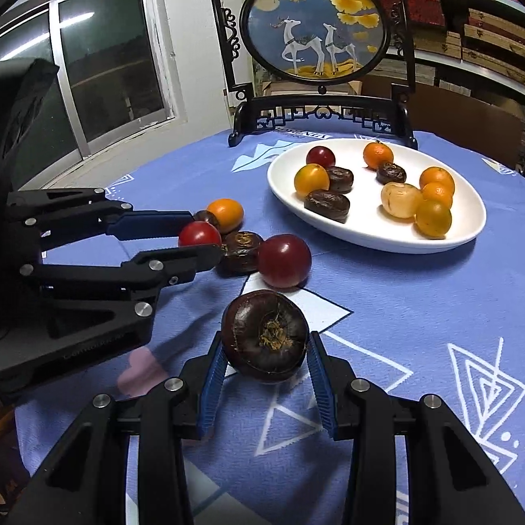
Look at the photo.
width (the dark brown wrinkled fruit at pixel (265,330)): 39 millimeters.
point-to-point distance the red tomato at pixel (200,232)–the plate at pixel (366,203): 185 millimeters.
the plate distance from lens: 246 millimeters.
range the dark brown wrinkled fruit at pixel (265,330) to the dark red fruit at pixel (321,155): 249 millimeters.
